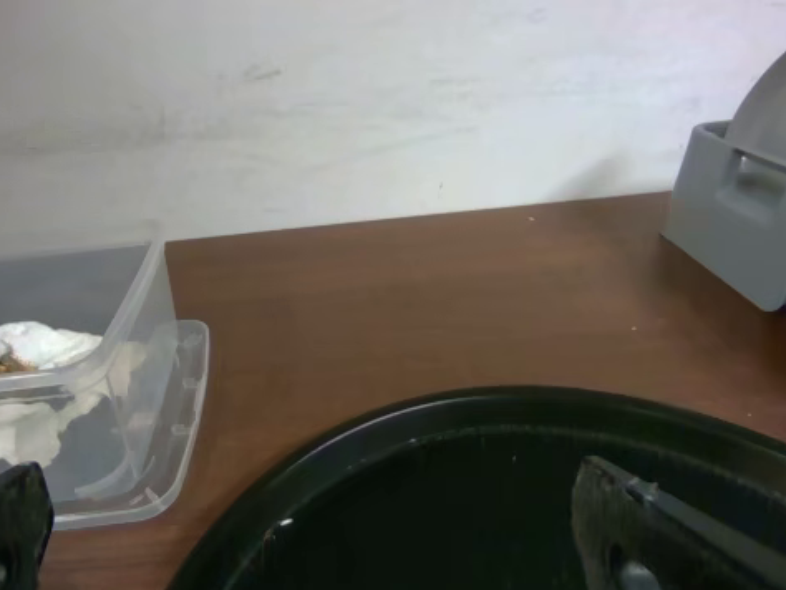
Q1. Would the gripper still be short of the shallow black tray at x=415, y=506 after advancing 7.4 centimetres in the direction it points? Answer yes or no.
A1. Yes

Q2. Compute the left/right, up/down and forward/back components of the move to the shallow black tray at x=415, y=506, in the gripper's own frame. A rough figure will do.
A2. 5 centimetres right, 15 centimetres down, 14 centimetres forward

